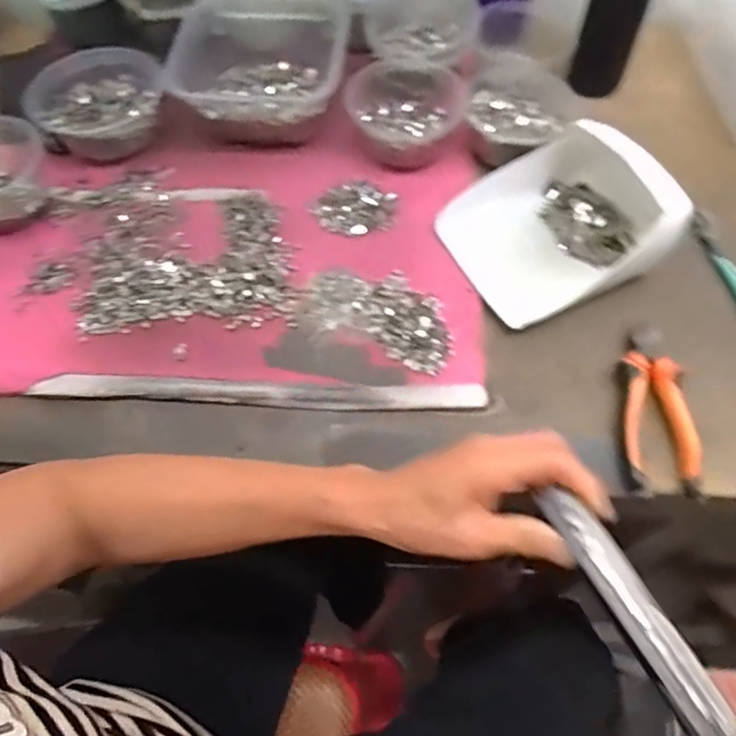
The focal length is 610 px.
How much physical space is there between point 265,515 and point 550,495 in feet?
0.568

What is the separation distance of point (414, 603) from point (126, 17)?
925 mm

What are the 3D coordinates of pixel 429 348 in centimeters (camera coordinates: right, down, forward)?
(5.2, -1.7, 51.9)

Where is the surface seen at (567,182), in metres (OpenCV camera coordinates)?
(0.196, -0.182, 0.597)

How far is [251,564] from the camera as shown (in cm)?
56.8

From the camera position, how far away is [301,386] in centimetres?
51.2

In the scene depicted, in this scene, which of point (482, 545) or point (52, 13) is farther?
point (52, 13)

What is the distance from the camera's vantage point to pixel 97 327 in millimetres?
540

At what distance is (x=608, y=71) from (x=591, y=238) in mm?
242

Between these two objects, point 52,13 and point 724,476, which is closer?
point 724,476

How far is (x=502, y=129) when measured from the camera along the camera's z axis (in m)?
0.618

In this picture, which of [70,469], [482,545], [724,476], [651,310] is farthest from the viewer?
[651,310]

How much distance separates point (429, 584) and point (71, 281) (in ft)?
2.390

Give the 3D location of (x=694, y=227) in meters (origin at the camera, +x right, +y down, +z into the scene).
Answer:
(0.314, -0.136, 0.584)

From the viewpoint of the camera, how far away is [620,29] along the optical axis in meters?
0.638

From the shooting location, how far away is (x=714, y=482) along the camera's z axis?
46.8cm

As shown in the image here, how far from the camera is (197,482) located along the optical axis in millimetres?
391

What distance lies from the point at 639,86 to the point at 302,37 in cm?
39.3

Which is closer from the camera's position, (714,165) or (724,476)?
(724,476)

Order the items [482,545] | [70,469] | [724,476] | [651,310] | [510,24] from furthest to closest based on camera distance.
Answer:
[510,24] > [651,310] > [724,476] > [70,469] > [482,545]

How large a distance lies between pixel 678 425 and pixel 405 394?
214 mm

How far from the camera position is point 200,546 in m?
0.394

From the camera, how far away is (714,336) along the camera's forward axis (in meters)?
0.527
